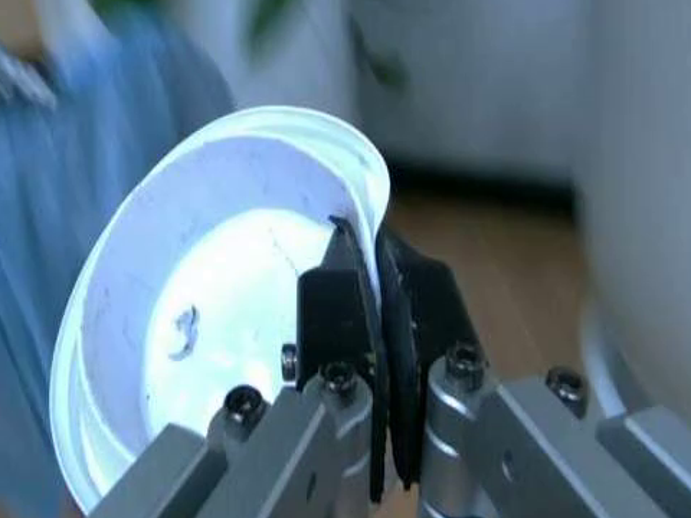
the spot at (504, 10) distance from viewpoint = 33.4 in
direct distance the spot at (356, 212)–the spot at (553, 112) = 31.6 in
straight-line distance the spot at (334, 265) to the spot at (411, 220) = 35.5 in
the spot at (411, 220) distance from lens = 39.7 in
the spot at (462, 182) depth from viewpoint = 39.8 in
the spot at (441, 49) range from camera = 37.4 in
Euclidean the spot at (441, 49)–the spot at (504, 10) = 5.5 in
camera depth of the spot at (334, 265) = 4.7 in
